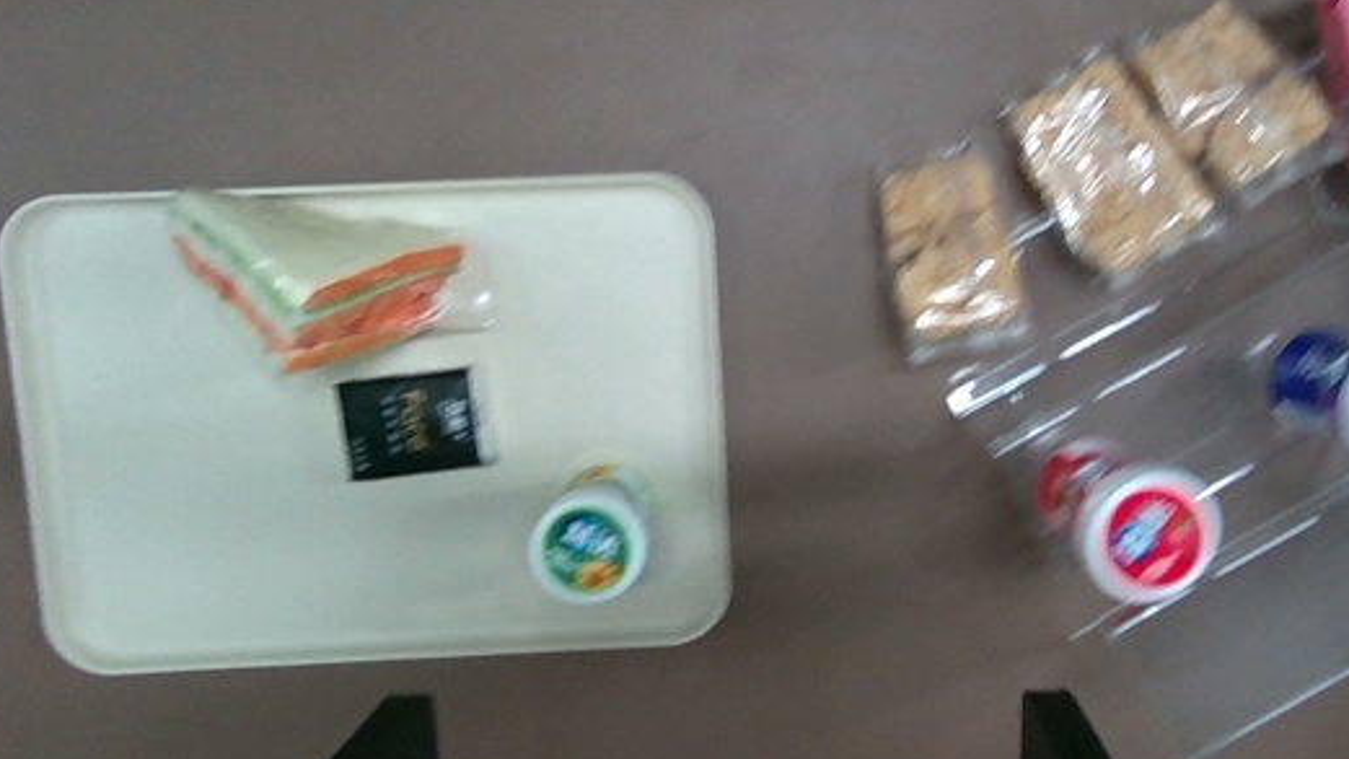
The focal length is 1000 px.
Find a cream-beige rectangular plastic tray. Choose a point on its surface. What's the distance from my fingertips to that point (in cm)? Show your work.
Where the fingertips would meet: at (738, 702), depth ≈ 15.5 cm
Cream-beige rectangular plastic tray: at (205, 532), depth ≈ 56.1 cm
Forward = object depth - fingertip depth = 56.1 - 15.5 = 40.6 cm
Right of the fingertips ≈ -32.7 cm
Down from the fingertips ≈ 4.5 cm
Distance = √(forward² + right² + down²) = √(40.6² + (-32.7)² + 4.5²) = 52.3 cm
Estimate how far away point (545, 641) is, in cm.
57.8
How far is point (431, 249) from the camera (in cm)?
52.4
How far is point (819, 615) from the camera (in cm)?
58.8
